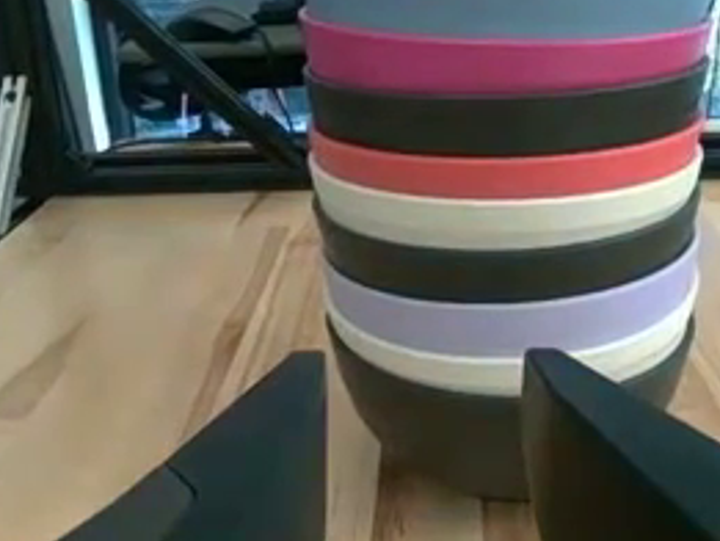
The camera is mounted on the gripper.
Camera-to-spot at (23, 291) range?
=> Roughly 607 millimeters.
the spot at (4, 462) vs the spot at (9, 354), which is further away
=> The spot at (9, 354).
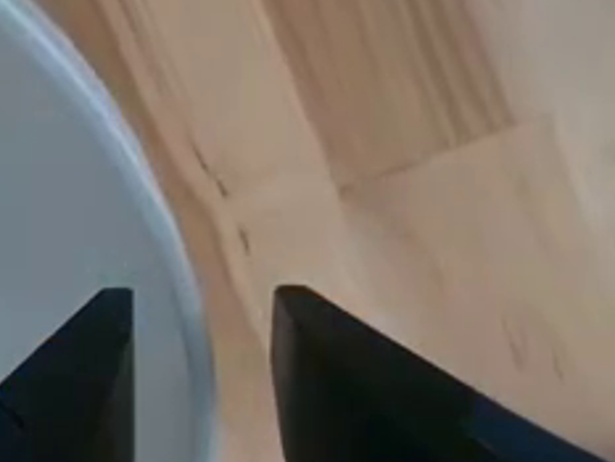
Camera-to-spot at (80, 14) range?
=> Roughly 162 millimeters.
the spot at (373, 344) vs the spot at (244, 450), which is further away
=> The spot at (244, 450).
